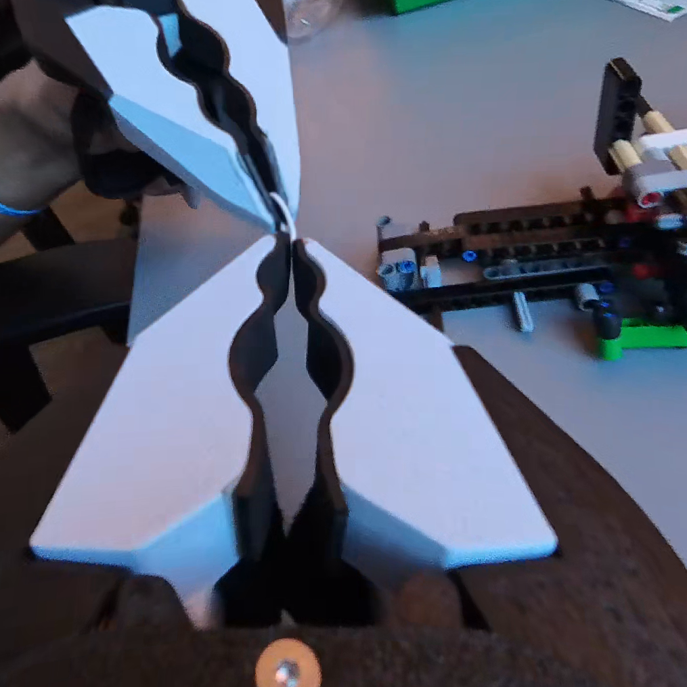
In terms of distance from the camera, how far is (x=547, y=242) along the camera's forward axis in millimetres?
213

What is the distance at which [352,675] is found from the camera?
5.3 centimetres

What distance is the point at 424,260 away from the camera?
0.238 metres

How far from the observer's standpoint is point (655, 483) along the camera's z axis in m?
0.173

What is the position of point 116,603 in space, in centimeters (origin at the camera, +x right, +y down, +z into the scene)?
(-2.5, 2.8, 6.0)

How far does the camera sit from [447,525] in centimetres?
7.0

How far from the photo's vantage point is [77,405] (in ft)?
0.268

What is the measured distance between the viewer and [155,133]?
0.505 ft

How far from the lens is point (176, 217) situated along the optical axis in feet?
1.035

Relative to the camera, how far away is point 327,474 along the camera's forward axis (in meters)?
0.075
